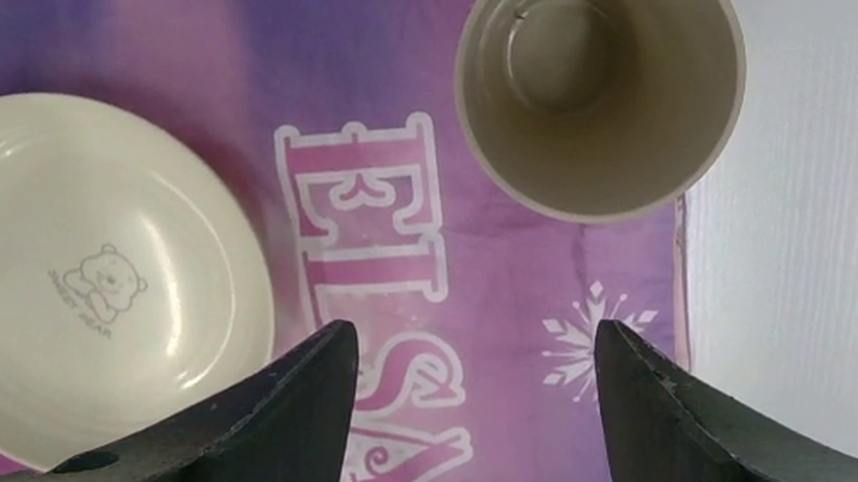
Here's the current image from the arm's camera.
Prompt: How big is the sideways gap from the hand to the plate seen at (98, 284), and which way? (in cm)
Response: 20.4 cm to the left or so.

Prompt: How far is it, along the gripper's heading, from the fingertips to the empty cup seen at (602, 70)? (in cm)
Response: About 18.5 cm.

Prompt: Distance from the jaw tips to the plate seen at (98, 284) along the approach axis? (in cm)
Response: Around 12.8 cm forward.

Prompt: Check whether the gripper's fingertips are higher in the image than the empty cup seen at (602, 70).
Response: No.

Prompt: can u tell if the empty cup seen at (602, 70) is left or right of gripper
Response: From what I can see, right.

